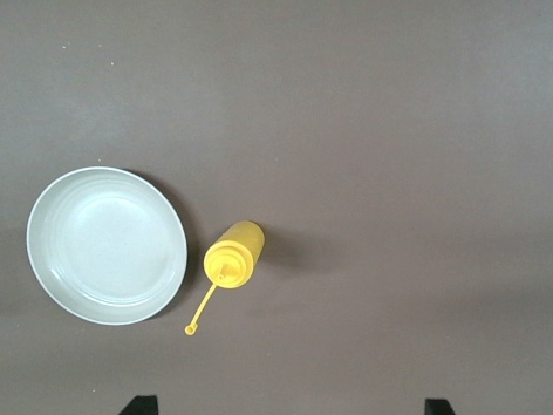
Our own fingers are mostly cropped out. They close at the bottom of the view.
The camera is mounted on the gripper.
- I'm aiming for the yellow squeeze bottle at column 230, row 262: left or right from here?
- Left
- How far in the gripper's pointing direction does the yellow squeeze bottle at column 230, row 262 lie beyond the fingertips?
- 266 millimeters
